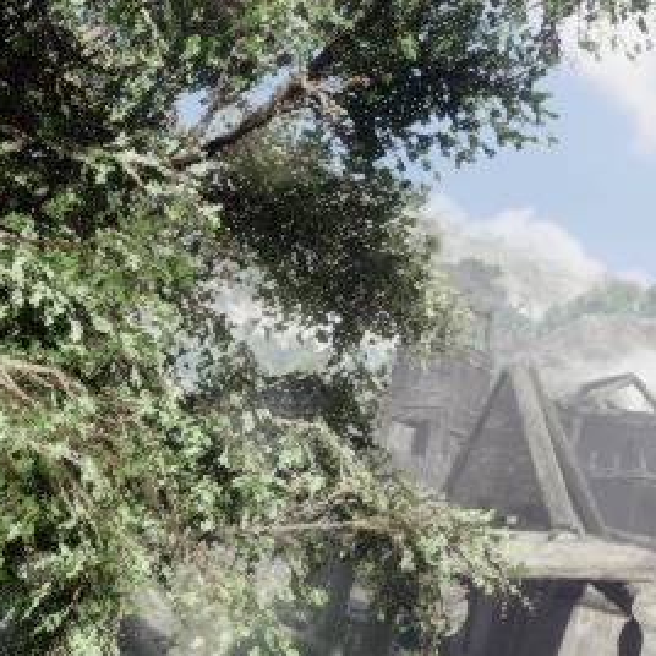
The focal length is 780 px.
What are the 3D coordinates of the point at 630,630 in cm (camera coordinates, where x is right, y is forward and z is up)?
(343, 959, -342)

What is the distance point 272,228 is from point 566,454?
12735mm

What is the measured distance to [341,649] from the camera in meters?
14.3

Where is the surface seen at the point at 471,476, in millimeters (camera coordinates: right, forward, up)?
(3146, 18297, -3246)

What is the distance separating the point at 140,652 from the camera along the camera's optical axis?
1726cm

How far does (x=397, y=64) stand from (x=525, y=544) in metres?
6.33

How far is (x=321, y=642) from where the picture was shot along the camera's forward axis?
15.0 m

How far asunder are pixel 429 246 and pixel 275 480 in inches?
103

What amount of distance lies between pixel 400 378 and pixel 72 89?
35.3 meters

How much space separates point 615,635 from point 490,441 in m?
6.00

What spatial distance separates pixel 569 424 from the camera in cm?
3803

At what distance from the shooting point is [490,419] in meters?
17.6

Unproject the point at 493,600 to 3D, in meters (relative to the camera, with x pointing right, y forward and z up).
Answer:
(2.68, 13.67, -4.47)

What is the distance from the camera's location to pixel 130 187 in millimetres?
4519

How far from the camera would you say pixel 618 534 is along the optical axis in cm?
2107

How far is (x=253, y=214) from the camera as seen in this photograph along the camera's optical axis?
643 centimetres

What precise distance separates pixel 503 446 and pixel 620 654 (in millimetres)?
6622

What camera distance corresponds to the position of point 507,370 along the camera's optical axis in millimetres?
16765
